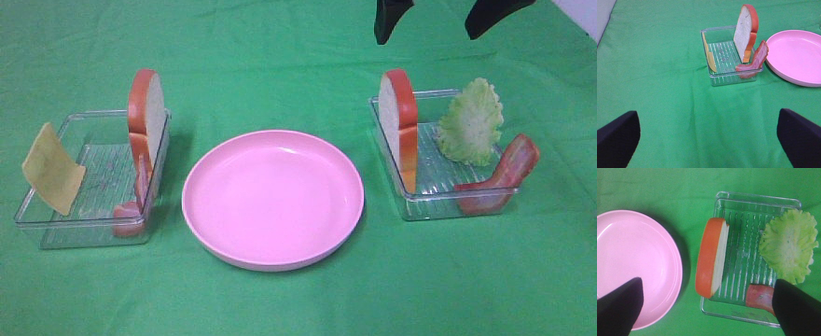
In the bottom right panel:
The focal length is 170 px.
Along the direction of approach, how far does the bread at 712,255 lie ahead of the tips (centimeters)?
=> 7.6 centimeters
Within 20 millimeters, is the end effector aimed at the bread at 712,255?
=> Yes
